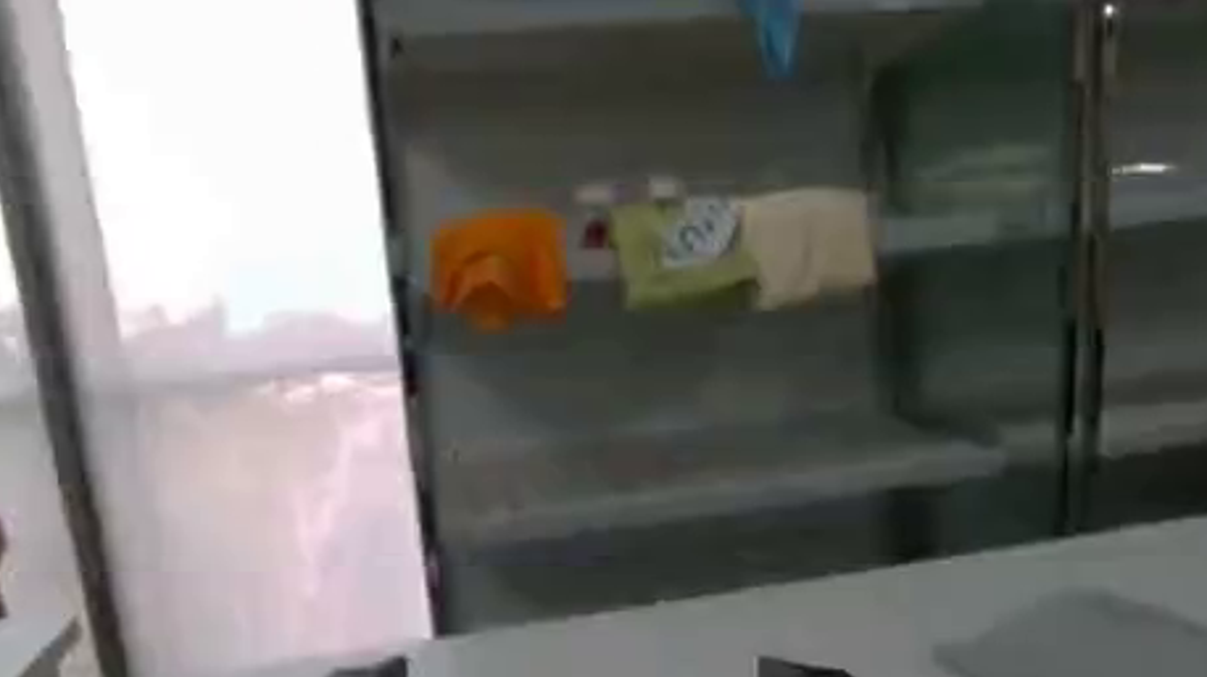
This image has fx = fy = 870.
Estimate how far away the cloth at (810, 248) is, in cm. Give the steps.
Physical span ≈ 15.1 cm
Endpoints: (801, 191), (819, 295)
Span in pixels = sqrt((819 - 801)^2 + (295 - 191)^2) = 106 px
Depth = focal length * physical span / span in pixels = 870 * 15.1 / 106 = 123.9 cm
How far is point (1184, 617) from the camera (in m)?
0.626
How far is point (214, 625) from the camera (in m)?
1.839
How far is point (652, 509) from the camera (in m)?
1.269
